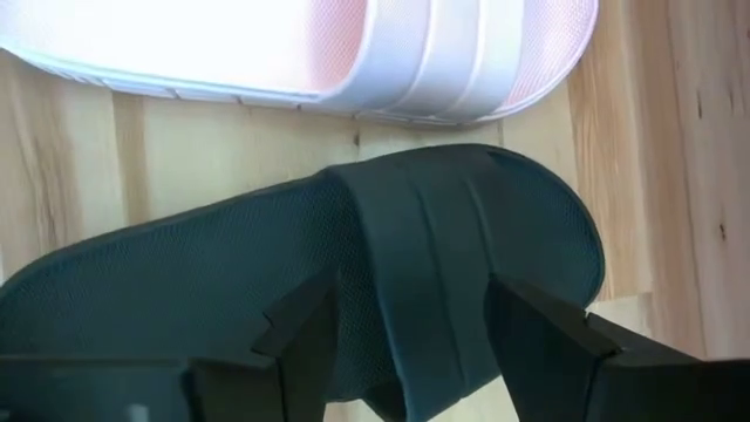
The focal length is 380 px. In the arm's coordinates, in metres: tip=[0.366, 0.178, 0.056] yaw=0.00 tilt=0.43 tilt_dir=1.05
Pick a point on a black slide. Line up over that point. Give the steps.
Black slide: at (420, 218)
Spot straight below the gripper: (399, 271)
Offset right in the picture ≈ 0.009 m
Offset up in the picture ≈ 0.018 m
Picture right, in the arm's axes = (cos(yaw), sin(yaw)) = (cos(0.00), sin(0.00)) = (1.000, 0.000)
Picture up, in the arm's axes = (-sin(yaw), cos(yaw)) = (0.000, 1.000)
Move = offset right × picture right + offset up × picture up = 0.009 × (1.000, 0.000) + 0.018 × (0.000, 1.000) = (0.009, 0.018) m
New position = tip + move = (0.366, 0.178) + (0.009, 0.018) = (0.375, 0.196) m
Length of the move = √(0.009² + 0.018²) = 0.02012 m
Lined up already (within 0.02 m)? 0.02012 ≥ 0.02, so no
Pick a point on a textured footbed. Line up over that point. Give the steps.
Textured footbed: at (155, 291)
Spot straight below the gripper: (399, 271)
Offset right in the picture ≈ -0.082 m
Offset up in the picture ≈ -0.008 m
Picture right, in the arm's axes = (cos(yaw), sin(yaw)) = (cos(0.00), sin(0.00)) = (1.000, 0.000)
Picture up, in the arm's axes = (-sin(yaw), cos(yaw)) = (0.000, 1.000)
Move = offset right × picture right + offset up × picture up = -0.082 × (1.000, 0.000) + (-0.008) × (0.000, 1.000) = (-0.082, -0.008) m
New position = tip + move = (0.366, 0.178) + (-0.082, -0.008) = (0.284, 0.170) m
Length of the move = √((-0.082)² + (-0.008)²) = 0.082 m
Lined up already (within 0.02 m)? 0.082 ≥ 0.02, so no
